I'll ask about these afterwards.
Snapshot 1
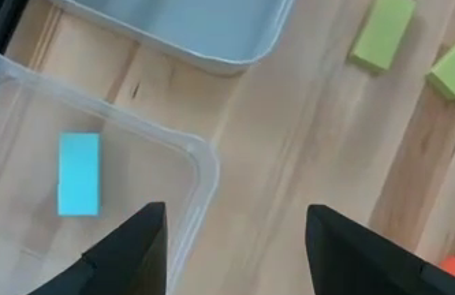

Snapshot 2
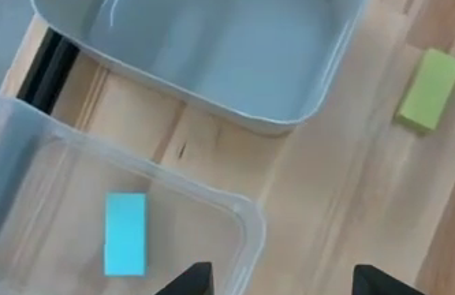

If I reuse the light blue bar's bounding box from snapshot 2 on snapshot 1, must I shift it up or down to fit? up
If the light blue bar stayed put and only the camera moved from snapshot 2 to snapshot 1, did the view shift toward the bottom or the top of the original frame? the bottom
